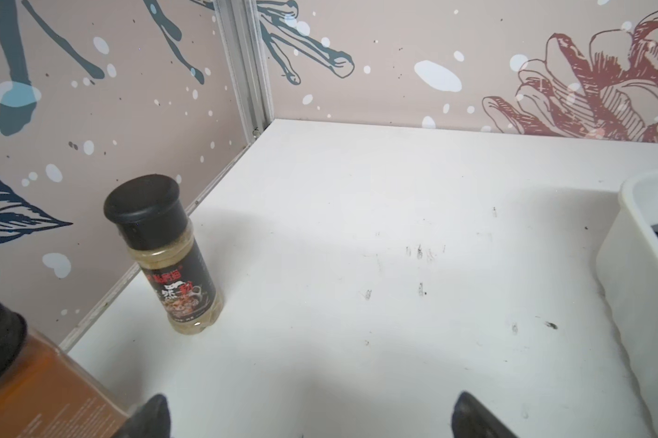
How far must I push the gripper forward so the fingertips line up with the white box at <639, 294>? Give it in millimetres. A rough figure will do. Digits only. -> 75
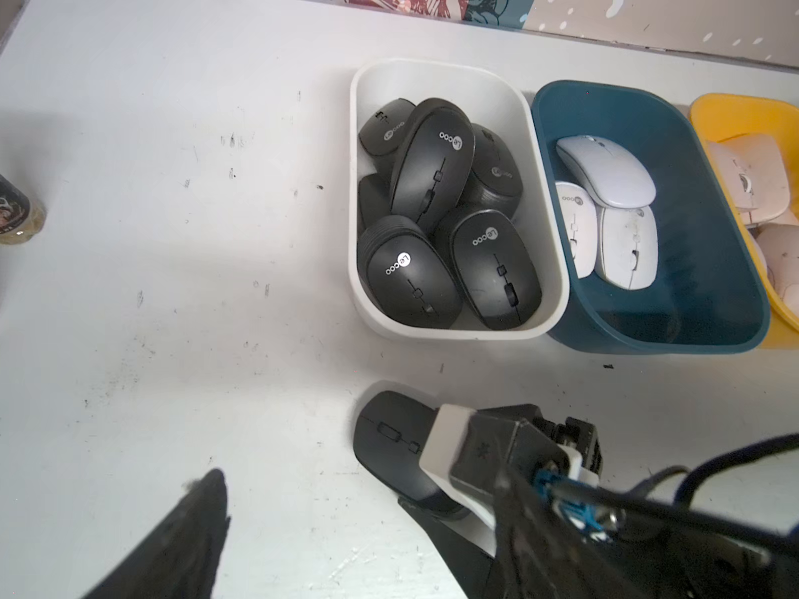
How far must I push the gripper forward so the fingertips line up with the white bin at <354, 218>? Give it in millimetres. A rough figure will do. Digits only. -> 176
